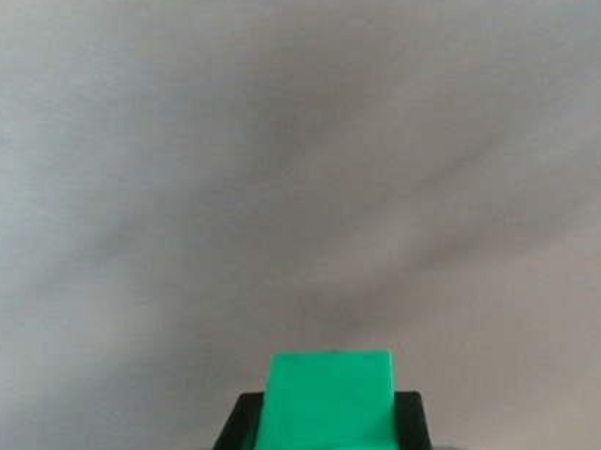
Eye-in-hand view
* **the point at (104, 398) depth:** 28.5 cm
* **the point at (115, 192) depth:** 22.9 cm
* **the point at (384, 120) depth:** 20.4 cm
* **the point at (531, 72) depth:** 18.9 cm
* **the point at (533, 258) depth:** 22.4 cm
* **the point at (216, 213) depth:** 22.9 cm
